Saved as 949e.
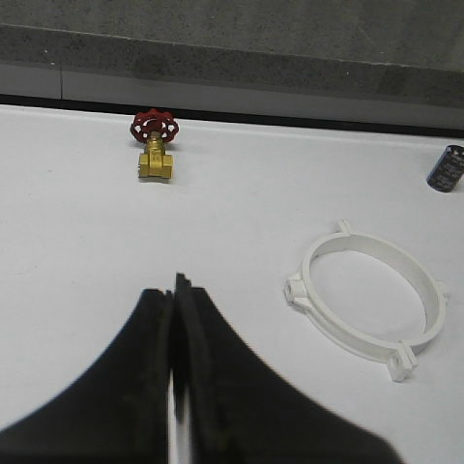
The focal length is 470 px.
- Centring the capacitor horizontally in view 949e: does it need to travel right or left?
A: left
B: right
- A
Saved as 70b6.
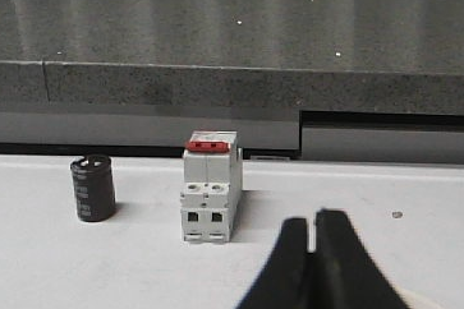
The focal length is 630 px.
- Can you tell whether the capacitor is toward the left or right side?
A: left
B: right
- A
